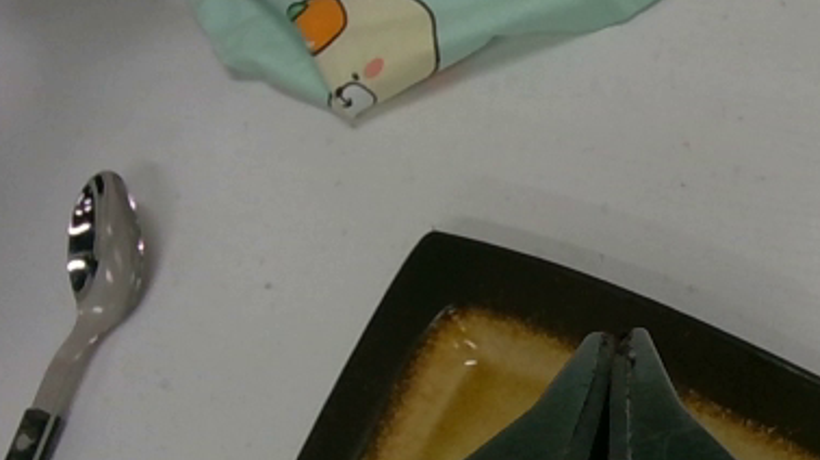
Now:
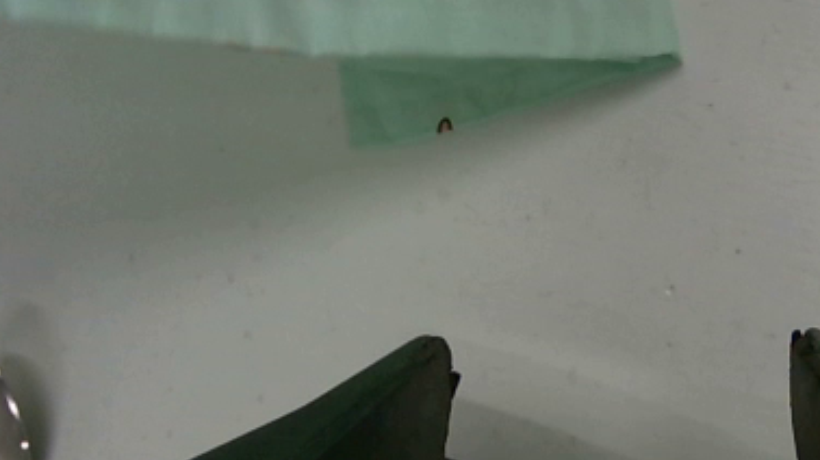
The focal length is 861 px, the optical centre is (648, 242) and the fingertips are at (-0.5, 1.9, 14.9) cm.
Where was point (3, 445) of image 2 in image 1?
[120, 241]
